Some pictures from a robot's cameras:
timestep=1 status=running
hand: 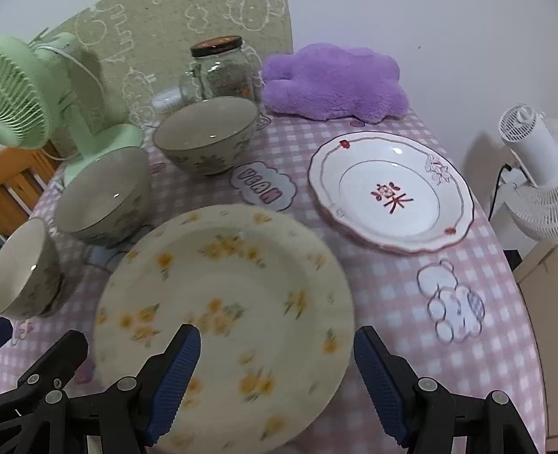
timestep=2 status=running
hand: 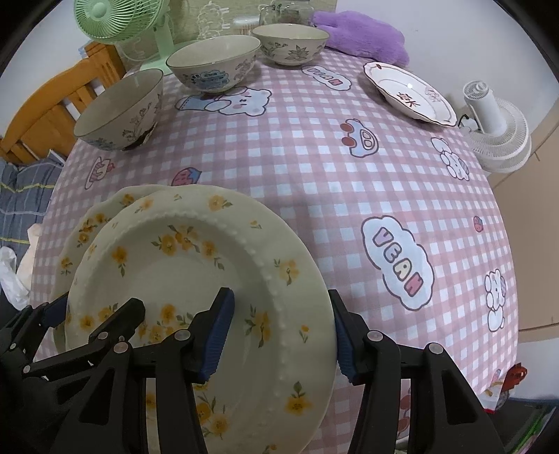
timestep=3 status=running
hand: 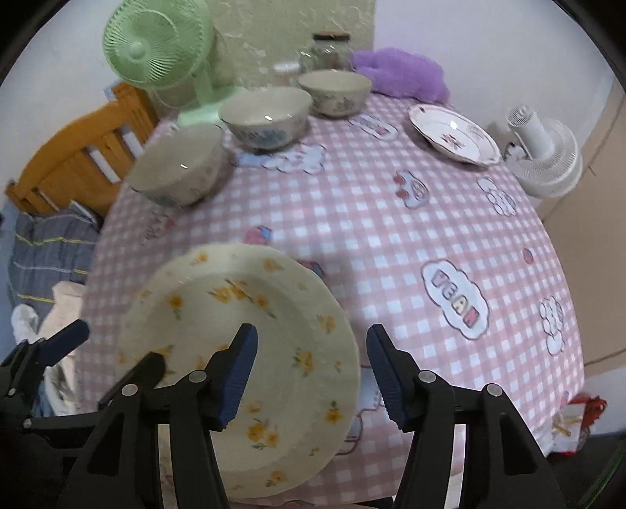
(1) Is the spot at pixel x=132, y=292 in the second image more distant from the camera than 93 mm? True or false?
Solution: True
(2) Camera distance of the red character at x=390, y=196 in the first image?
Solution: 273 mm
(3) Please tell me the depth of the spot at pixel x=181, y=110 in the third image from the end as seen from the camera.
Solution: 318 mm
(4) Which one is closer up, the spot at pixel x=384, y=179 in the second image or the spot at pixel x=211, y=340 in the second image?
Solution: The spot at pixel x=211, y=340 in the second image
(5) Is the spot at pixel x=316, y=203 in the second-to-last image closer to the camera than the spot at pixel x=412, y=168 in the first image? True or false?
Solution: True
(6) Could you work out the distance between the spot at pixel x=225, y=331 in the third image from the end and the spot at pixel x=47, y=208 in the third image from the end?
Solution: 412 mm
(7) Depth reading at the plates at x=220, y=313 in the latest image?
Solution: 195 mm
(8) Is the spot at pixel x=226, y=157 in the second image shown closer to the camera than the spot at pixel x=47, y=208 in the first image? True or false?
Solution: True
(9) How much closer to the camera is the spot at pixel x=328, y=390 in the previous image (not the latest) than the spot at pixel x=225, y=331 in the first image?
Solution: 123 mm
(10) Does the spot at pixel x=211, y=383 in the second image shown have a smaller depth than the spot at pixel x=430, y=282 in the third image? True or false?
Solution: True
